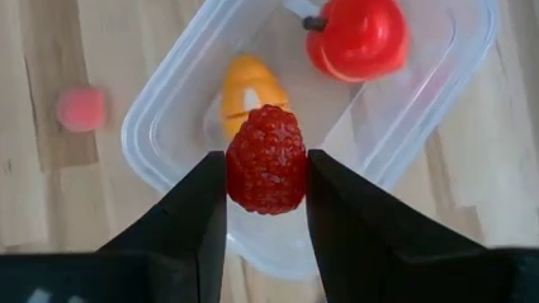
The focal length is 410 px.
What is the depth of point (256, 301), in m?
0.280
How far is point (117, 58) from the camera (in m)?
0.290
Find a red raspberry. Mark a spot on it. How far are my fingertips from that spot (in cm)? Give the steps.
Where the fingertips would meet: at (271, 169), depth: about 10.9 cm
Red raspberry: at (266, 156), depth: about 9.9 cm
Ahead = object depth - fingertip depth = 9.9 - 10.9 = -1.0 cm
Right of the fingertips: about -0.2 cm
Down from the fingertips: about -0.5 cm
Distance = sqrt(ahead^2 + right^2 + down^2) = sqrt((-1.0)^2 + (-0.2)^2 + (-0.5)^2) = 1.1 cm
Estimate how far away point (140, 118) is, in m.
0.202
